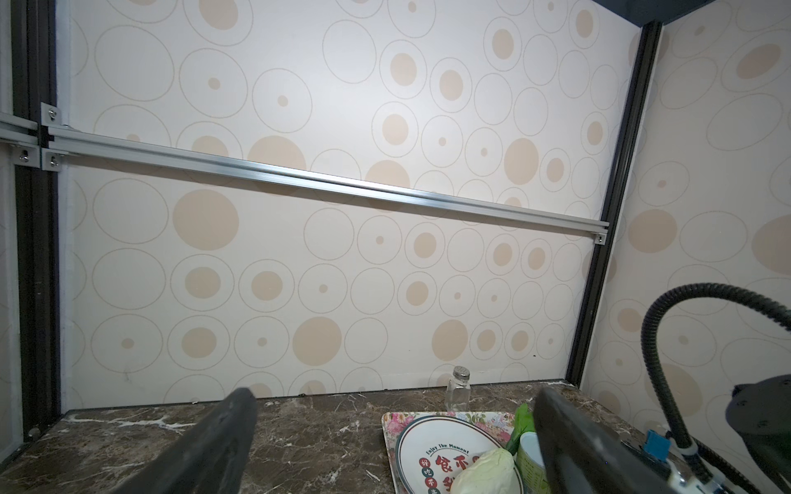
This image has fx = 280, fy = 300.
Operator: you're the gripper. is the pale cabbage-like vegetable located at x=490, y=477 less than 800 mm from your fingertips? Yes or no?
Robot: Yes.
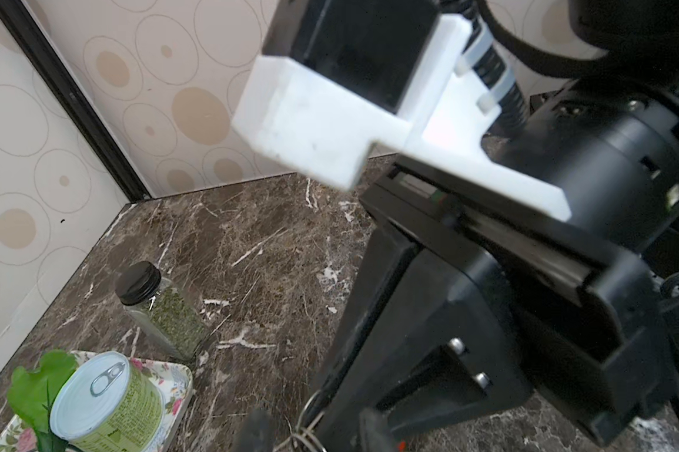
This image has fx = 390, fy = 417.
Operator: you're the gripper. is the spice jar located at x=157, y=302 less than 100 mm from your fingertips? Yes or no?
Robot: No.
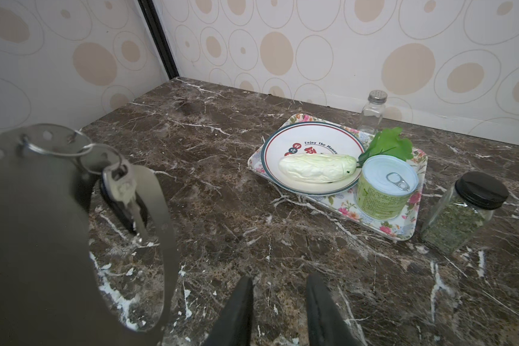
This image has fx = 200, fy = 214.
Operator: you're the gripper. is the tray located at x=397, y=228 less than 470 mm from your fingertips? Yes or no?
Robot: Yes.
